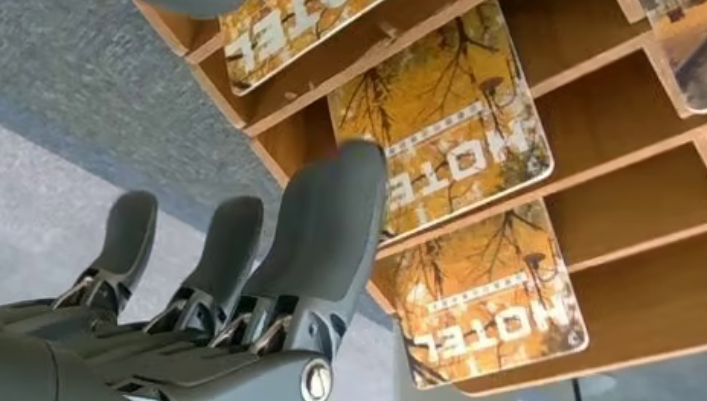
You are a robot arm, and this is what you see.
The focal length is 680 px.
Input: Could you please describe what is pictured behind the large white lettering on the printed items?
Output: Dark, thin tree branches are pictured against a yellow-orange background.
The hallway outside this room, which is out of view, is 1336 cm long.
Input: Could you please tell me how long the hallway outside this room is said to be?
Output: The hallway is said to be 1336 cm long.
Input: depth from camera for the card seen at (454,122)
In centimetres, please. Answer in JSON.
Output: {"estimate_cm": 17.4}
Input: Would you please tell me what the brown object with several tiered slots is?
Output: It is a wooden rack with stepped compartments.
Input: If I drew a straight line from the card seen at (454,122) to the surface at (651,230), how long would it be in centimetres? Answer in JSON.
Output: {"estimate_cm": 5.8}
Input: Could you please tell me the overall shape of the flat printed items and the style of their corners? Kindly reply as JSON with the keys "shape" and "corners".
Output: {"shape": "rectangle", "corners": "rounded"}
